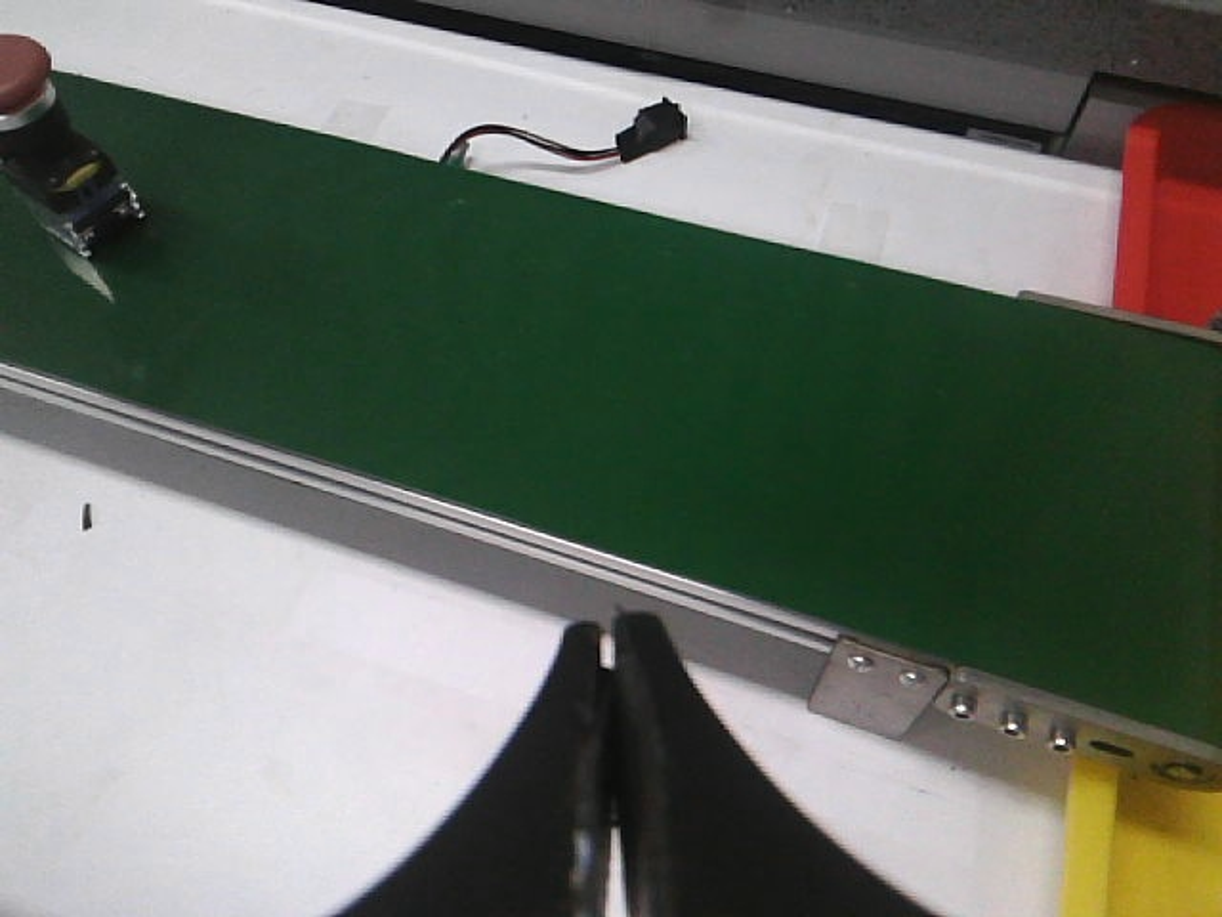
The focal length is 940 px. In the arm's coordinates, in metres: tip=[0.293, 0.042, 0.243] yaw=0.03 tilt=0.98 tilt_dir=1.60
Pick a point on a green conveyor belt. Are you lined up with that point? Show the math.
Green conveyor belt: at (965, 476)
Going straight down, the gripper lands at: (636, 914)
Offset right in the picture ~ 0.112 m
Offset up in the picture ~ 0.128 m
Picture right, in the arm's axes = (cos(yaw), sin(yaw)) = (cos(0.03), sin(0.03)) = (1.000, 0.030)
Picture up, in the arm's axes = (-sin(yaw), cos(yaw)) = (-0.030, 1.000)
Move = offset right * picture right + offset up * picture up = 0.112 * (1.000, 0.030) + 0.128 * (-0.030, 1.000) = (0.108, 0.131) m
New position = tip + move = (0.293, 0.042) + (0.108, 0.131) = (0.401, 0.173) m
Length of the move = sqrt(0.108**2 + 0.131**2) = 0.170 m
Lined up (within 0.02 m)? 0.170 >= 0.02, so no
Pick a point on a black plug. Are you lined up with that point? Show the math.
Black plug: at (659, 125)
Going straight down, the gripper lands at: (636, 914)
Offset right in the picture ~ 0.023 m
Offset up in the picture ~ 0.378 m
Picture right, in the arm's axes = (cos(yaw), sin(yaw)) = (cos(0.03), sin(0.03)) = (1.000, 0.030)
Picture up, in the arm's axes = (-sin(yaw), cos(yaw)) = (-0.030, 1.000)
Move = offset right * picture right + offset up * picture up = 0.023 * (1.000, 0.030) + 0.378 * (-0.030, 1.000) = (0.012, 0.379) m
New position = tip + move = (0.293, 0.042) + (0.012, 0.379) = (0.305, 0.421) m
Length of the move = sqrt(0.012**2 + 0.379**2) = 0.379 m
Lined up (within 0.02 m)? 0.379 >= 0.02, so no
